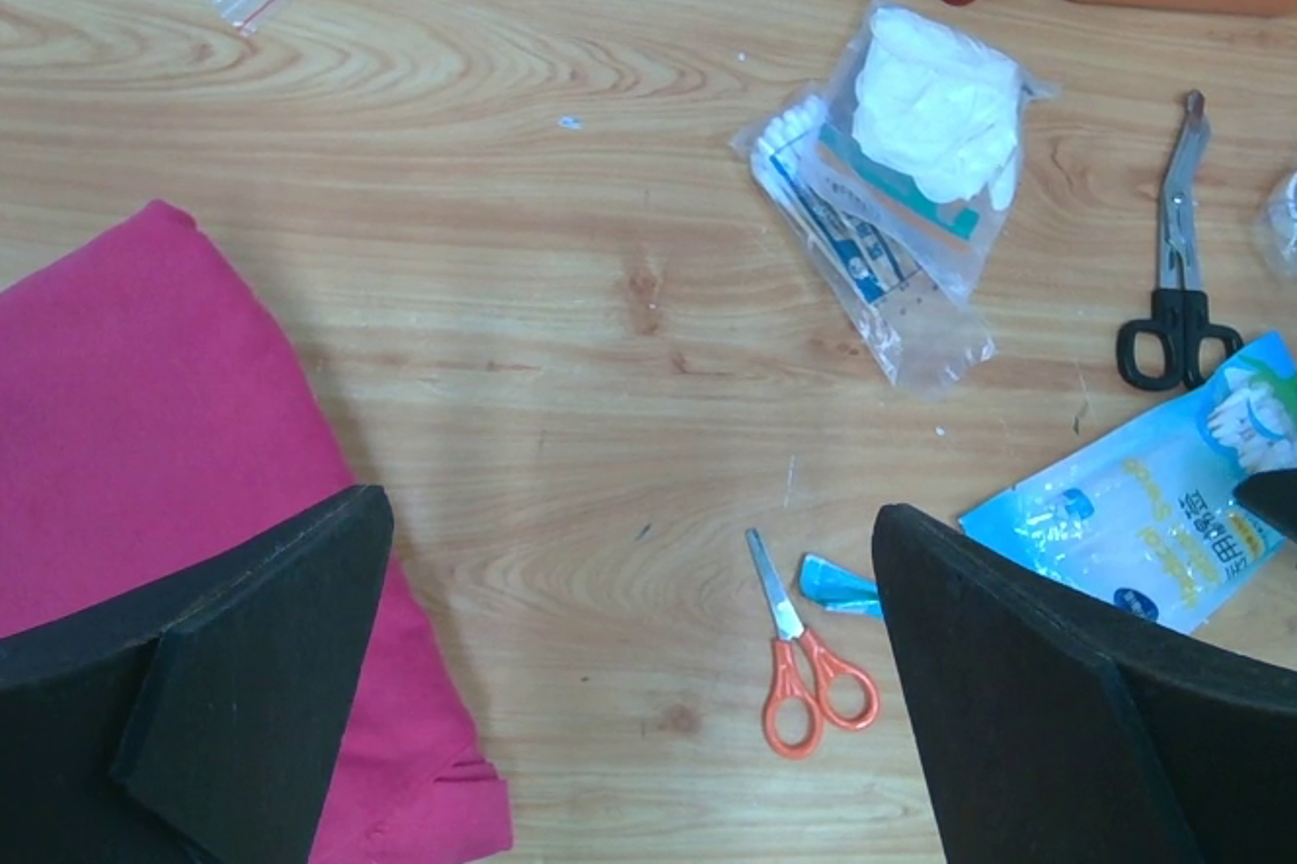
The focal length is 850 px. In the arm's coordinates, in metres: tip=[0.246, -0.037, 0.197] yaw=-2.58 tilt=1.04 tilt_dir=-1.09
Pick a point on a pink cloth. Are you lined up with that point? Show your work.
Pink cloth: pixel (49, 439)
Where the gripper would land, going straight down: (565, 525)
Error right in the image ≈ -0.164 m
Error up in the image ≈ 0.021 m
Image right, in the arm's axes = (cos(yaw), sin(yaw)) = (cos(-2.58), sin(-2.58)) = (-0.846, -0.533)
Image up, in the arm's axes = (-sin(yaw), cos(yaw)) = (0.533, -0.846)
Move = error right × image right + error up × image up = -0.164 × (-0.846, -0.533) + 0.021 × (0.533, -0.846) = (0.150, 0.070) m
Goal = tip + move = (0.246, -0.037) + (0.150, 0.070) = (0.396, 0.033) m
Distance to move = √(0.150² + 0.070²) = 0.166 m
Lined up (within 0.02 m)? 0.166 ≥ 0.02, so no
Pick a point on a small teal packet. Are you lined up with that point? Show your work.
Small teal packet: pixel (1124, 523)
Where the gripper would land, going straight down: (565, 525)
Error right in the image ≈ 0.237 m
Error up in the image ≈ 0.005 m
Image right, in the arm's axes = (cos(yaw), sin(yaw)) = (cos(-2.58), sin(-2.58)) = (-0.846, -0.533)
Image up, in the arm's axes = (-sin(yaw), cos(yaw)) = (0.533, -0.846)
Move = error right × image right + error up × image up = 0.237 × (-0.846, -0.533) + 0.005 × (0.533, -0.846) = (-0.198, -0.131) m
Goal = tip + move = (0.246, -0.037) + (-0.198, -0.131) = (0.048, -0.168) m
Distance to move = √((-0.198)² + (-0.131)²) = 0.237 m
Lined up (within 0.02 m)? 0.237 ≥ 0.02, so no
